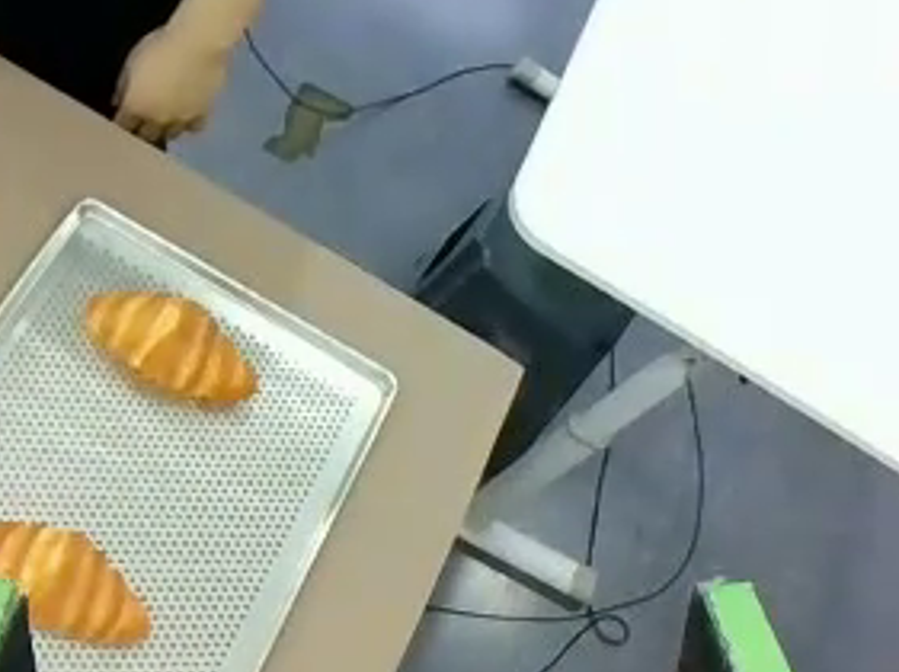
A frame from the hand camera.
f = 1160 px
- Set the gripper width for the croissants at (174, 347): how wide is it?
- about 3 inches
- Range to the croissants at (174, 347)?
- about 34 inches
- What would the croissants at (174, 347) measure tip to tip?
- about 5 inches
